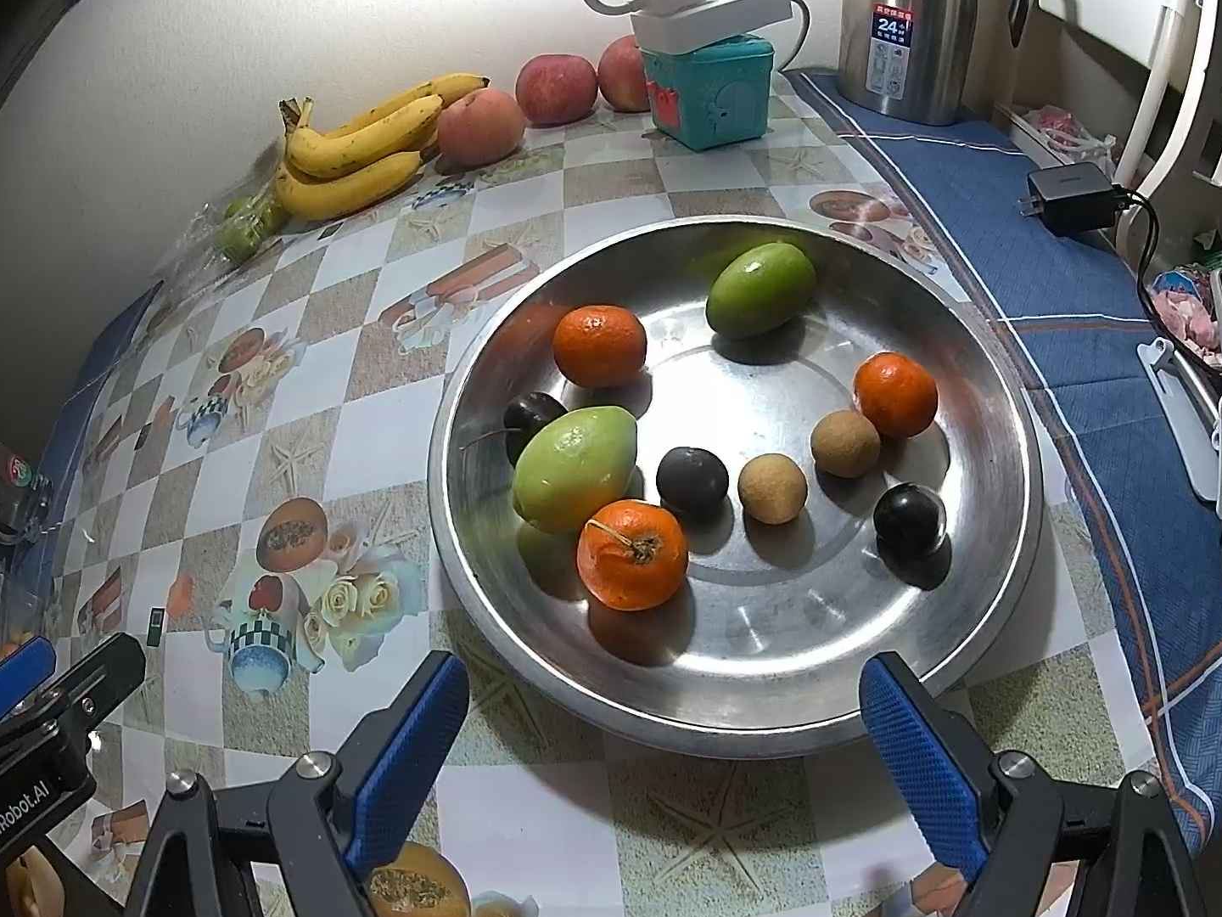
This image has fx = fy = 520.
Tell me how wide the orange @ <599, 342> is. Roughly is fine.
4 centimeters

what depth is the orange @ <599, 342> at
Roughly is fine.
20 centimeters

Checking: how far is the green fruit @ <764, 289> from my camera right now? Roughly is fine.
21 centimeters

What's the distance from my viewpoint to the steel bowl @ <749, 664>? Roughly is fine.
17 centimeters

